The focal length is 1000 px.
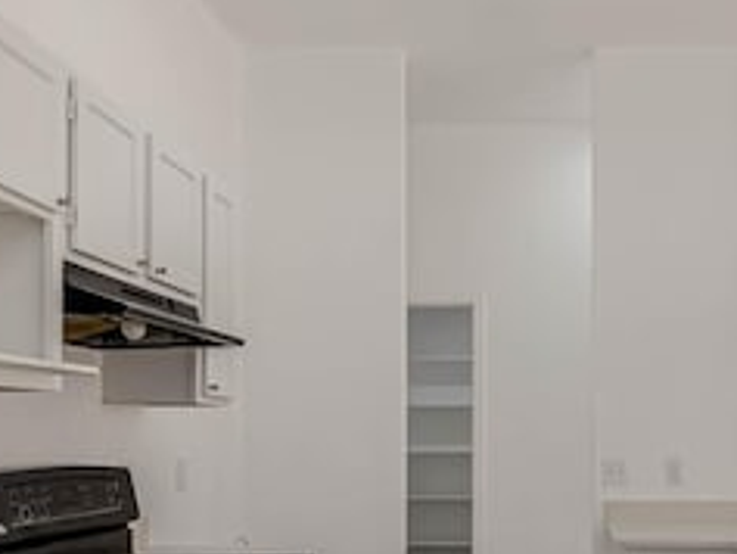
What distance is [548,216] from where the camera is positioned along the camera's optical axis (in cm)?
567

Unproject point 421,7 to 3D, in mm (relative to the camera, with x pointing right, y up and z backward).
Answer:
(242, 1070, -4263)

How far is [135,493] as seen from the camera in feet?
11.2

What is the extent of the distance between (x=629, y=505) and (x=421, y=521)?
3073 millimetres

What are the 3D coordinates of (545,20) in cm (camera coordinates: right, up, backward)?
(76, 106, -429)

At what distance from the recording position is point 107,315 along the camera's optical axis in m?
2.75

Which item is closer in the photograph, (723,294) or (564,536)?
(723,294)

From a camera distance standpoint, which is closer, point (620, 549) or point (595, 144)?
point (620, 549)

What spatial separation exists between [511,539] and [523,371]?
0.95 metres

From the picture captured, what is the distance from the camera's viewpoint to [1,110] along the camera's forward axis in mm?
2212

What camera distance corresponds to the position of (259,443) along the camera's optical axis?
4.55 meters

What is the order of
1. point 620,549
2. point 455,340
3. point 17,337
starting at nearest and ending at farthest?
point 17,337 < point 620,549 < point 455,340

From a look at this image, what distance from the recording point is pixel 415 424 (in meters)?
7.04

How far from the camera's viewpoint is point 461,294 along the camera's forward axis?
571cm

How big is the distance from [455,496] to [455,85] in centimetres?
297

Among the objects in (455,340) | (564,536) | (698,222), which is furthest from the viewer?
(455,340)

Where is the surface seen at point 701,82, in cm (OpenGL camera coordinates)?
(150, 87, -445)

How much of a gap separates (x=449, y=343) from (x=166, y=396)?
3.67 meters

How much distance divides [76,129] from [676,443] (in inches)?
112

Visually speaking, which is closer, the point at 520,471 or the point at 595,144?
the point at 595,144

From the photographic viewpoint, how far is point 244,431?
14.9ft

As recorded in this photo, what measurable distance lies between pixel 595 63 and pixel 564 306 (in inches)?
60.4

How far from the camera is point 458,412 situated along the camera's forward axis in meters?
6.96
